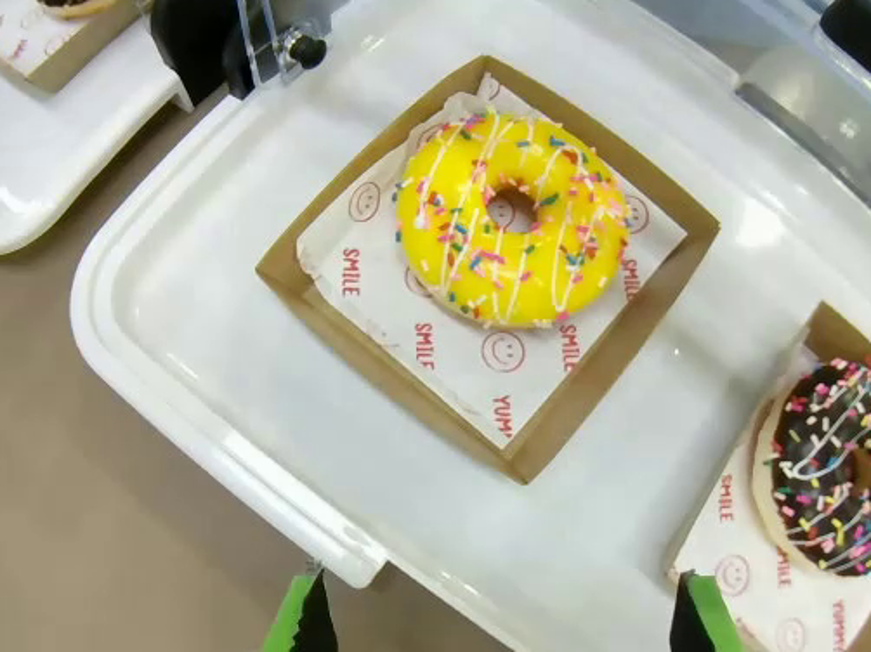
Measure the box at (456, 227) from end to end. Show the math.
True size ≈ 13.8 cm
Edges: (362, 152), (627, 365)
Size in pixels = √((627 - 362)² + (365 - 152)²) = 340 px
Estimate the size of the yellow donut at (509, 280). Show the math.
True size ≈ 9.0 cm
Edges: (398, 220), (625, 220)
Size in pixels = 625 - 398 = 227 px
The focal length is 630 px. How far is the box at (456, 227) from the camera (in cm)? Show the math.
Depth = focal length × true size / size in pixels = 630 × 13.8 / 340 = 25.6 cm
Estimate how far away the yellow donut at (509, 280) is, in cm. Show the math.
Depth = focal length × true size / size in pixels = 630 × 9.0 / 227 = 25.0 cm
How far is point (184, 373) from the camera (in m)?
0.242
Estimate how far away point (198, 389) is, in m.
0.243
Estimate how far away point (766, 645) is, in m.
0.256
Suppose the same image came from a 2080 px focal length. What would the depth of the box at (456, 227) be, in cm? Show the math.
Depth = focal length × true size / size in pixels = 2080 × 13.8 / 340 = 84.4 cm
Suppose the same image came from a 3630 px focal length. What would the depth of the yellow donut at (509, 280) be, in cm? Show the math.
Depth = focal length × true size / size in pixels = 3630 × 9.0 / 227 = 143.9 cm
